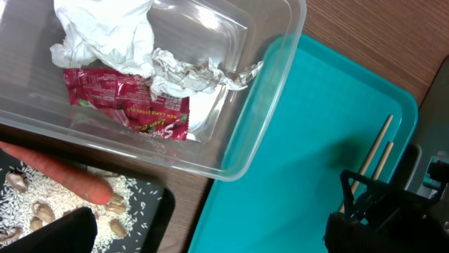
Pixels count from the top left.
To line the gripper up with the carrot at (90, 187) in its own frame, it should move 13 centimeters to the left and 10 centimeters down.
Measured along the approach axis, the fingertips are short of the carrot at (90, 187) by 14 centimeters.
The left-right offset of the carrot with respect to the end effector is 13 centimeters to the left.
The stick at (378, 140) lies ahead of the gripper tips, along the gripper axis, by 29 centimeters.
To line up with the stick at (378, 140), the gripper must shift right.
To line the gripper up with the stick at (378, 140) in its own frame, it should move 28 centimeters to the right and 11 centimeters down.
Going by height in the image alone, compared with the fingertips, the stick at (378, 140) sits higher.
